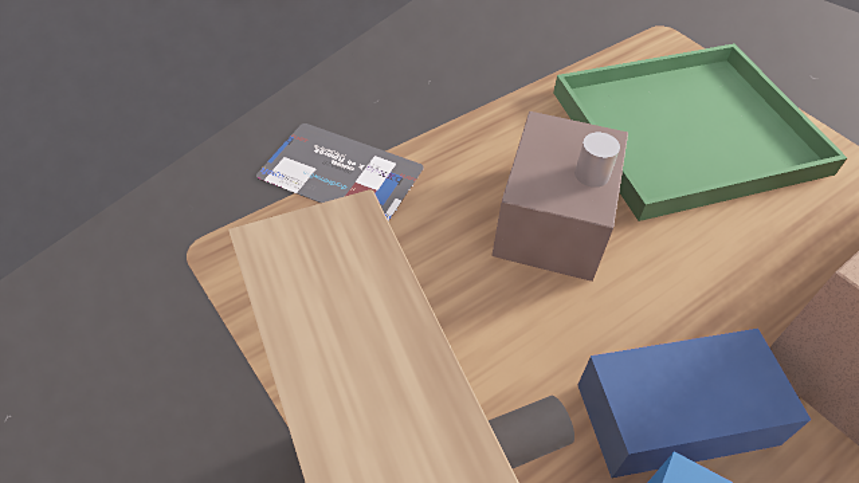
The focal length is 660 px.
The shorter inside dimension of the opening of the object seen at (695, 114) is 4.4 in.
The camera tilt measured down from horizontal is 51°.
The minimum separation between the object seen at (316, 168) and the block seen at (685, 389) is 5.3 in.
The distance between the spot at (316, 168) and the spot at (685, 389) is 9.3 in.
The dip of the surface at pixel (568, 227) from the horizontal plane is 90°.
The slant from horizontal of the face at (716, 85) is 0°.
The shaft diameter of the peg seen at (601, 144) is 0.7 in.
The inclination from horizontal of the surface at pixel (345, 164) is 0°.
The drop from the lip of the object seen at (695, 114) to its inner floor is 0.5 in.
